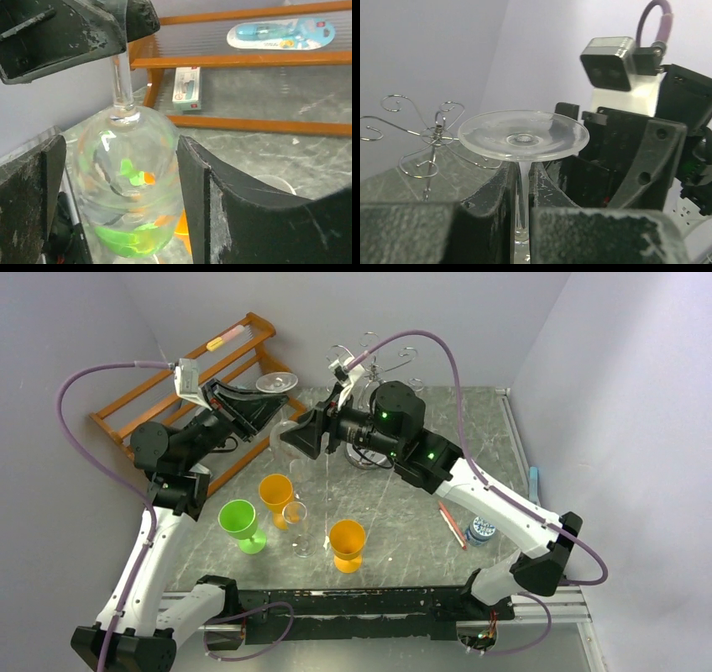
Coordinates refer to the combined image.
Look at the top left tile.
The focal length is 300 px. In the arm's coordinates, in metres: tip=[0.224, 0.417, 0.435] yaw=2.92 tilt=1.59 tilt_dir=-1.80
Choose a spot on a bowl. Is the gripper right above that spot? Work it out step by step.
Bowl: at (129, 160)
Where the gripper would land: (121, 140)
Error right in the image ~ 0.003 m
Error up in the image ~ -0.011 m
Image right, in the arm's axes = (cos(yaw), sin(yaw)) = (cos(2.92), sin(2.92)) = (-0.976, 0.220)
Image up, in the arm's axes = (-sin(yaw), cos(yaw)) = (-0.220, -0.976)
Move = error right * image right + error up * image up = 0.003 * (-0.976, 0.220) + (-0.011) * (-0.220, -0.976) = (-0.001, 0.011) m
New position = tip + move = (0.224, 0.417) + (-0.001, 0.011) = (0.223, 0.428) m
Length of the move = sqrt((-0.001)**2 + 0.011**2) = 0.011 m
Lined up (within 0.02 m)? 0.011 < 0.02, so yes
